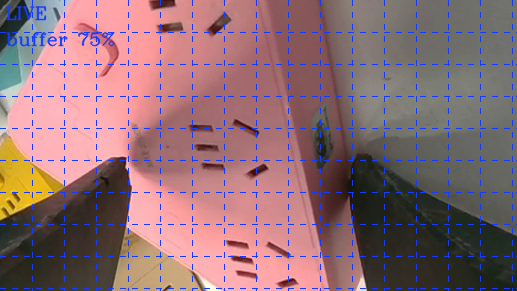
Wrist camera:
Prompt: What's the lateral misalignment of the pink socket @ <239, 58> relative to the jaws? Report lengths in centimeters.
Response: Right 0.2 cm.

